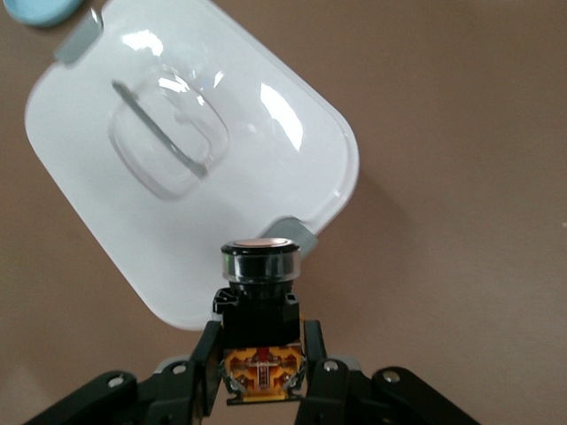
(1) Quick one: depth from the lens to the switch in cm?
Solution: 14.0 cm
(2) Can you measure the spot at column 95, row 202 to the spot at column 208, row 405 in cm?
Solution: 26.8 cm
